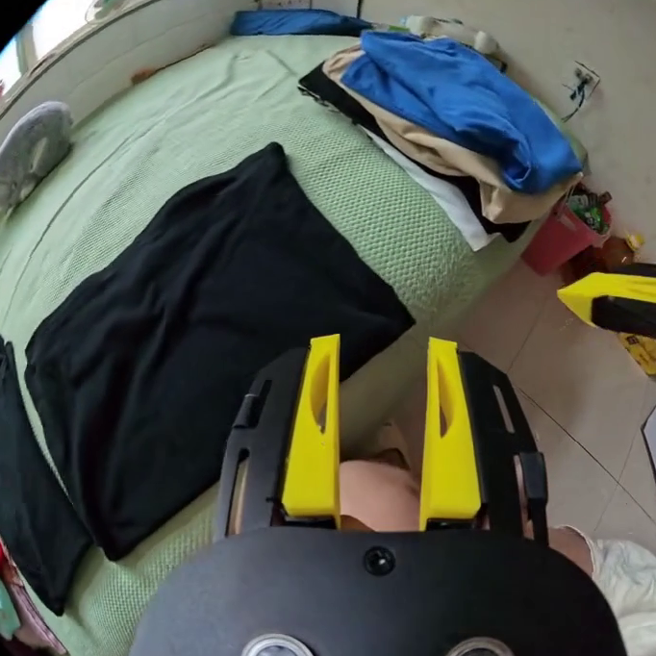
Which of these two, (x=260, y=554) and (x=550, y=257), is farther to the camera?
(x=550, y=257)

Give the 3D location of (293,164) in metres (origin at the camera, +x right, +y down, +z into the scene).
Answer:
(-0.067, -0.271, 0.412)

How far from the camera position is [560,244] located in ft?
2.597

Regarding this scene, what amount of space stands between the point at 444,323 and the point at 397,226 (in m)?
0.155

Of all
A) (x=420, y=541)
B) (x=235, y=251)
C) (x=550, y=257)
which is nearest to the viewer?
(x=420, y=541)

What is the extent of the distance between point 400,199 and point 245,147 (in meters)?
0.312

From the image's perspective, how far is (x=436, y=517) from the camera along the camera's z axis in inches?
2.15

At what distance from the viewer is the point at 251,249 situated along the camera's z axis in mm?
356

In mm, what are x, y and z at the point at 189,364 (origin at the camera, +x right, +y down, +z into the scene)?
(-175, 41, 316)

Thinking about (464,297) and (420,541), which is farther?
(464,297)

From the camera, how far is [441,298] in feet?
1.148

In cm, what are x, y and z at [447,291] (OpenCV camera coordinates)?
(16.7, -5.4, 35.4)

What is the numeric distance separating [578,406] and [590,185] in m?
0.937

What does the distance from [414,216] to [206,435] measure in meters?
0.396

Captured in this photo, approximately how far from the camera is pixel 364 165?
1.352 feet

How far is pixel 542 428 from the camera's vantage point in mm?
750

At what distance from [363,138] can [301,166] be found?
134 millimetres

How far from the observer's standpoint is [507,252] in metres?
0.396

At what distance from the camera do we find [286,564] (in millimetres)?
43

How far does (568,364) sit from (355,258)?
3.674ft

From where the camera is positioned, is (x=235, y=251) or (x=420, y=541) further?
(x=235, y=251)

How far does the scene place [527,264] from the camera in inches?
39.22

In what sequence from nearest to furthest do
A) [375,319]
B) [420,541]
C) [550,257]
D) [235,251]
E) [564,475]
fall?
[420,541] < [375,319] < [235,251] < [564,475] < [550,257]
